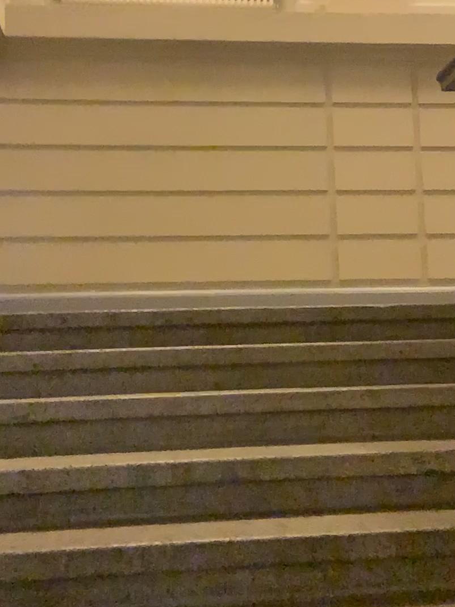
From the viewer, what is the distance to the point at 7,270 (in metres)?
5.03

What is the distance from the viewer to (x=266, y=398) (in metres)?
2.94

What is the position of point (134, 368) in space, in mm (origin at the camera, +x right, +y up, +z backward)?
(-313, -217, -3112)

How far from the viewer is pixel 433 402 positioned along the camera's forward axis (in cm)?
294

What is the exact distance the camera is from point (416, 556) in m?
2.14

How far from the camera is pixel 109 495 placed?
2368 mm

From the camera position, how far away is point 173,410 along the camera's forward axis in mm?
2812

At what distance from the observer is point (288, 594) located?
6.70 ft

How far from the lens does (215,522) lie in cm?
222

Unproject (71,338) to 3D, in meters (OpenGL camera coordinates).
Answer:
(-0.56, -0.12, -3.32)

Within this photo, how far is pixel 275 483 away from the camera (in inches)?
96.1
